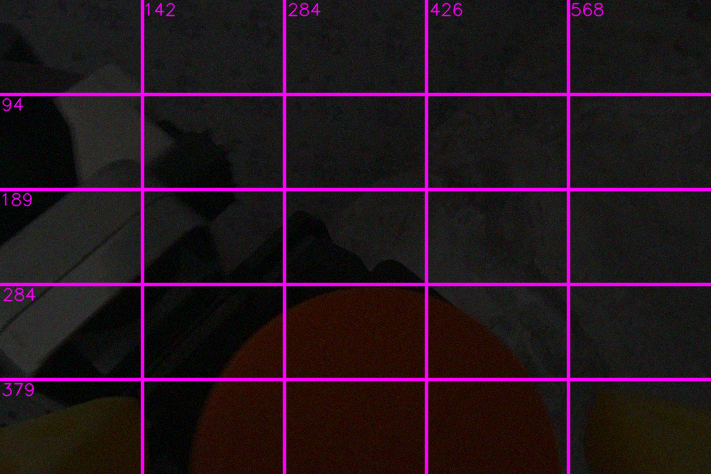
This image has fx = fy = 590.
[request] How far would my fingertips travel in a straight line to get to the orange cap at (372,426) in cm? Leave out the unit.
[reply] 2.3
